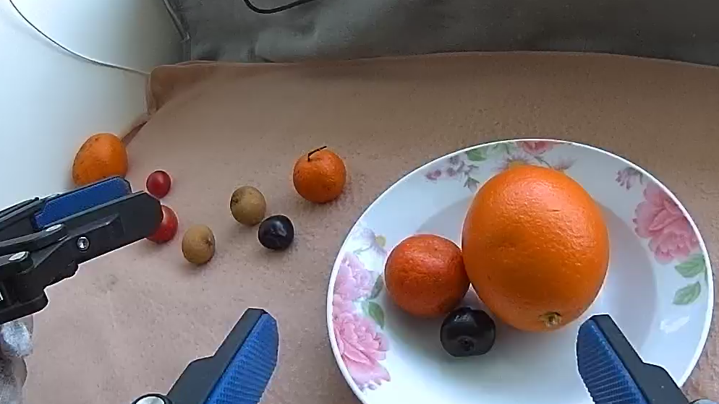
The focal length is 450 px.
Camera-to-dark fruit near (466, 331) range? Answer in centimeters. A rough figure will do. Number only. 19
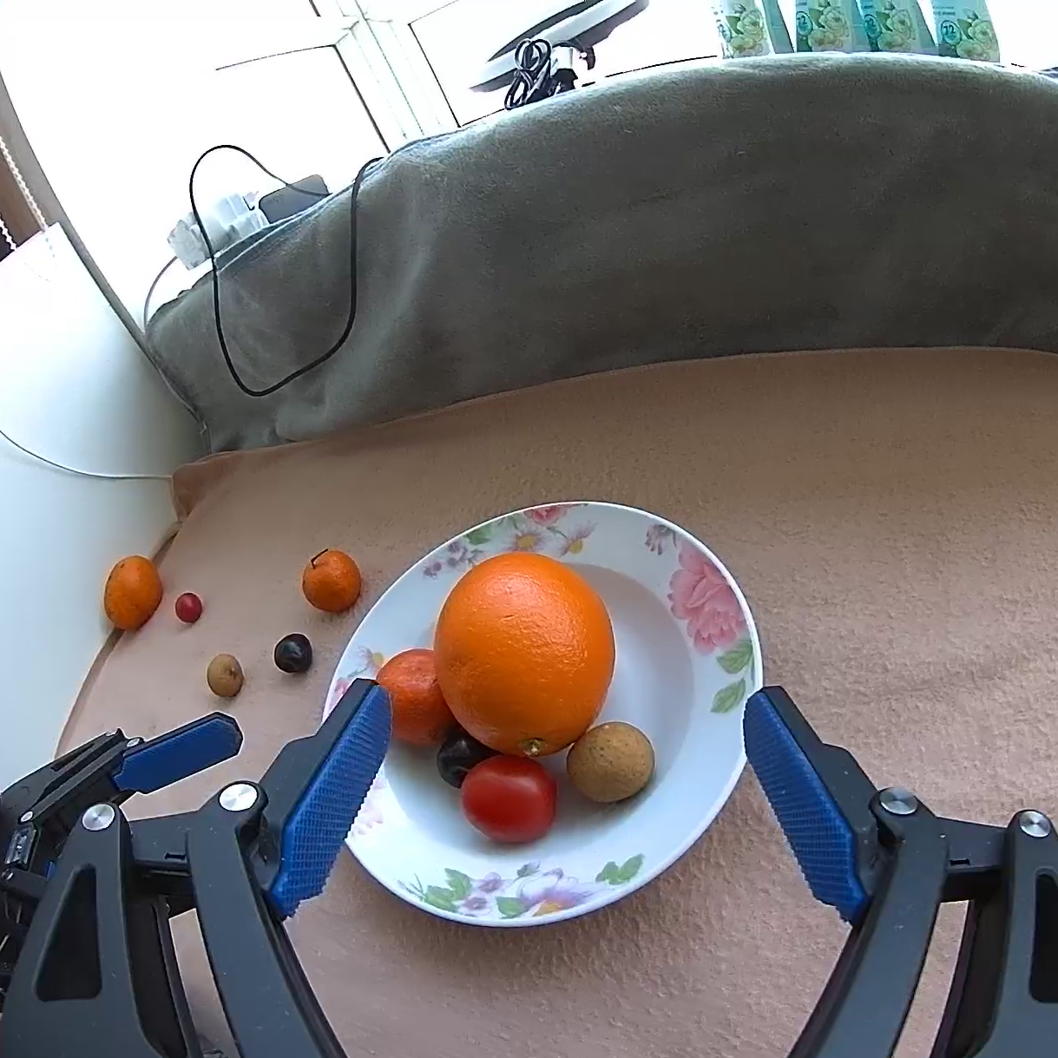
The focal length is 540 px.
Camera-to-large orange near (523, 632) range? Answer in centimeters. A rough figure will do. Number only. 16
